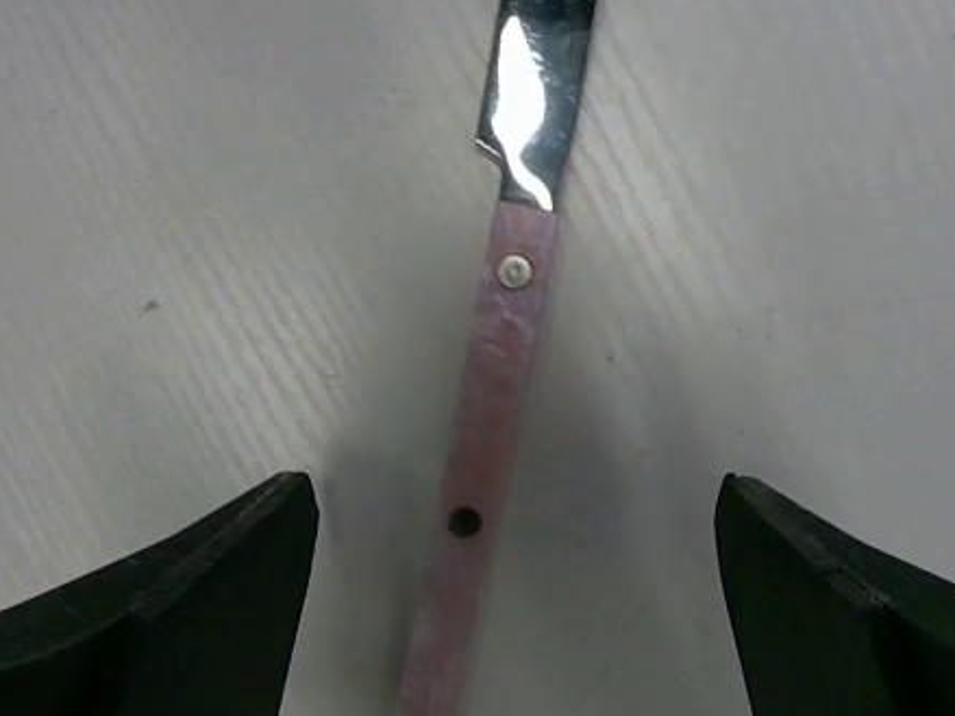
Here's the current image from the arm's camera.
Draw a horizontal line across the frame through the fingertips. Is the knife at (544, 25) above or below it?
above

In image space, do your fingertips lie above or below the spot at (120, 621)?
above

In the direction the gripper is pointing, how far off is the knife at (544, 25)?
0.063 m

